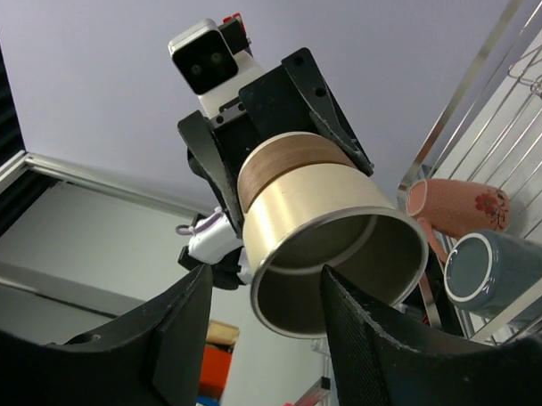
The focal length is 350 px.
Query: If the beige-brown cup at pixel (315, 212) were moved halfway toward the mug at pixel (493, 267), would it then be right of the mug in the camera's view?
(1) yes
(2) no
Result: 2
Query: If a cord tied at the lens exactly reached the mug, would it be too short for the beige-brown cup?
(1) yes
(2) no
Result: 2
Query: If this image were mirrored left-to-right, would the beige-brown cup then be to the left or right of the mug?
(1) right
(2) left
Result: 1
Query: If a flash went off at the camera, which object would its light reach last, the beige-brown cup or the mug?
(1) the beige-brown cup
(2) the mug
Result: 2
